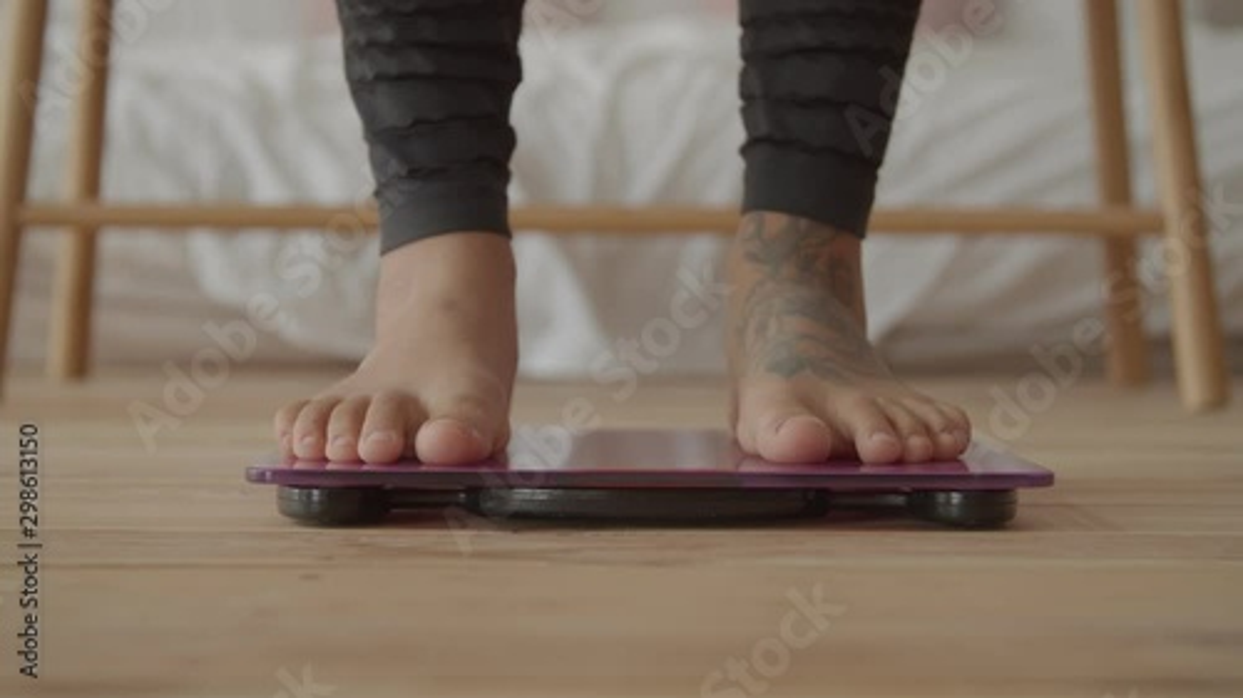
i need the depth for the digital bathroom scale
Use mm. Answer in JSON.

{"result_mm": 1041}

